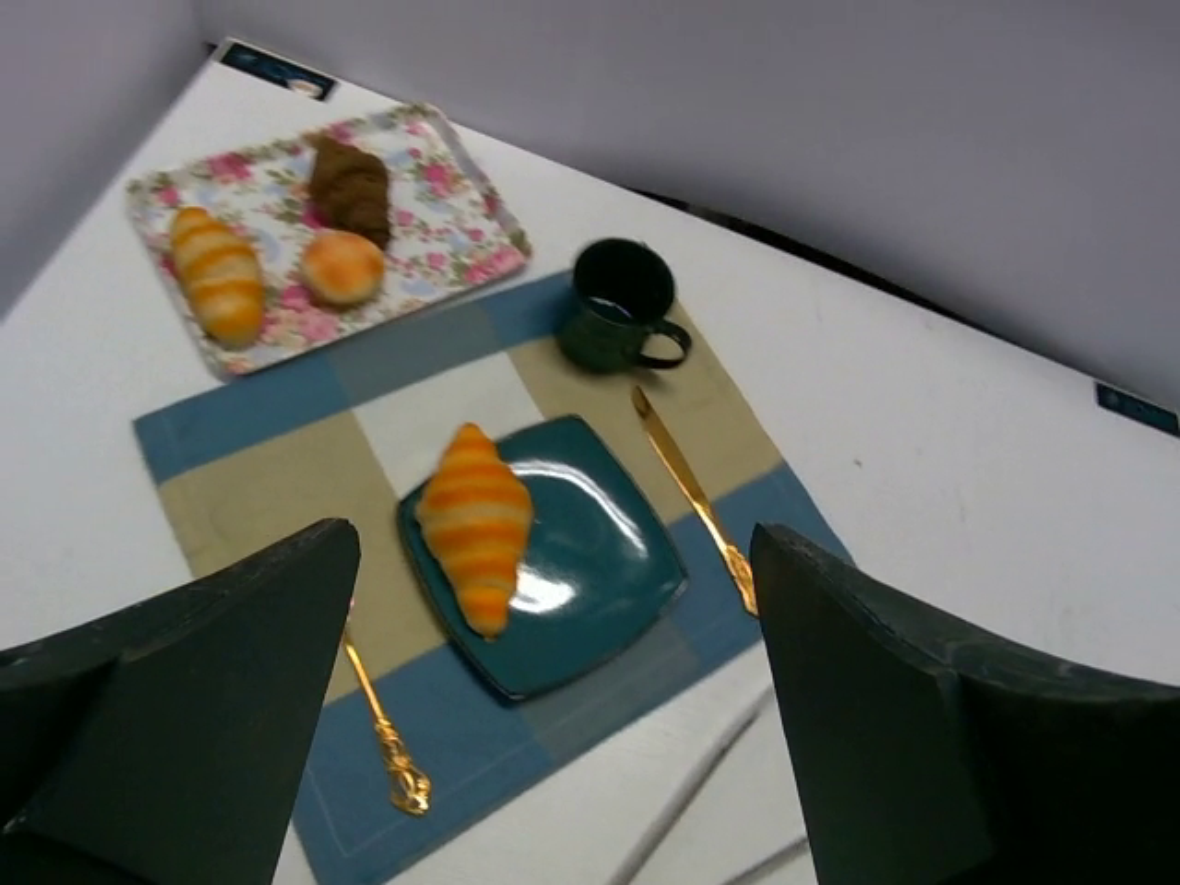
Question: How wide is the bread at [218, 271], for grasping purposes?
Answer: ~6.0 centimetres

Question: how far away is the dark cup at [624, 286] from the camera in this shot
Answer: ~62.7 centimetres

